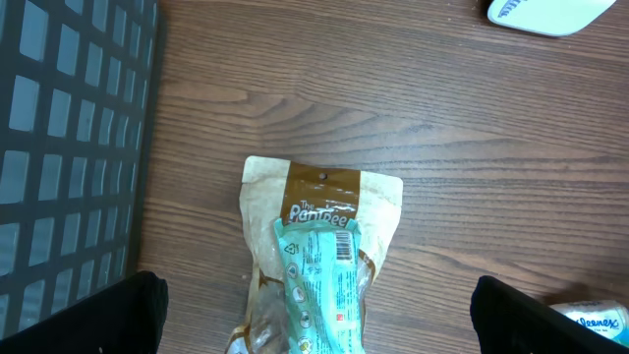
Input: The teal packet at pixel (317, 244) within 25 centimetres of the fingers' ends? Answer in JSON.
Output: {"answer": true}
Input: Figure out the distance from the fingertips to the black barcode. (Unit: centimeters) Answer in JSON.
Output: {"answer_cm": 18.3}
